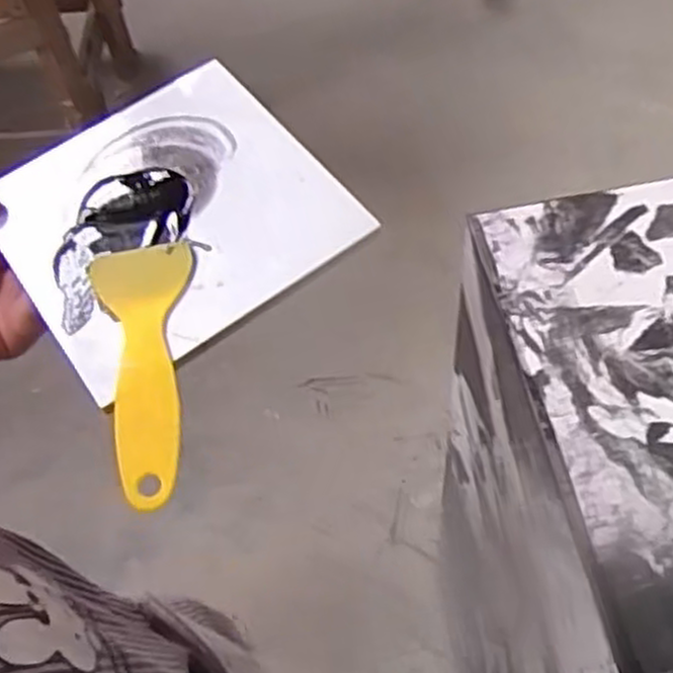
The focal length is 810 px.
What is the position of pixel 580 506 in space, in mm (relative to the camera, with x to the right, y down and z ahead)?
(111, 78, 371)

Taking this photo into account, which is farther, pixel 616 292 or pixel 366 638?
pixel 366 638

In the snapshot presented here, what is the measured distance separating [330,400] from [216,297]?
124.6 centimetres

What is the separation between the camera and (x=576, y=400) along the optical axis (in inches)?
15.69

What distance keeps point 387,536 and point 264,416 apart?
34.5cm

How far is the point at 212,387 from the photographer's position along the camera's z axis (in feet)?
5.50

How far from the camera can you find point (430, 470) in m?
1.50

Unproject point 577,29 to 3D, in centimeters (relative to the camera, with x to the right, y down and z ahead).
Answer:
(64.4, -82.1, 215.0)

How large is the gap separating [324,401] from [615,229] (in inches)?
46.63

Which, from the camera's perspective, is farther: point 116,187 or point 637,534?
point 116,187

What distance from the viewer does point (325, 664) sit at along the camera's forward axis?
51.28 inches

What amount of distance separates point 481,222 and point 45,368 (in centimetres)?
143.4

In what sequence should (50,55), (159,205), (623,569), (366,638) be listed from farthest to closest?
(50,55)
(366,638)
(159,205)
(623,569)

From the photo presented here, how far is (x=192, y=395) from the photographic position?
1.66 metres

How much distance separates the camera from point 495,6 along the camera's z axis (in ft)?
6.97

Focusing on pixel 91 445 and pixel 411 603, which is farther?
pixel 91 445

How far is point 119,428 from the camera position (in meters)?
0.33

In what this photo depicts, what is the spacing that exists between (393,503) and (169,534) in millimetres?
422

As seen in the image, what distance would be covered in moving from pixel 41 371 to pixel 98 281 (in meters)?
1.43

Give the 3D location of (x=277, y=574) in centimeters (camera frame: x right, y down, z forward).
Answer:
(-10.5, 42.3, 144.5)

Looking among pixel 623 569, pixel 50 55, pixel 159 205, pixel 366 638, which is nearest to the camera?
pixel 623 569

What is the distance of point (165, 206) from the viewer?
15.59 inches

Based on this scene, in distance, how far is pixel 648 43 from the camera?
6.995ft
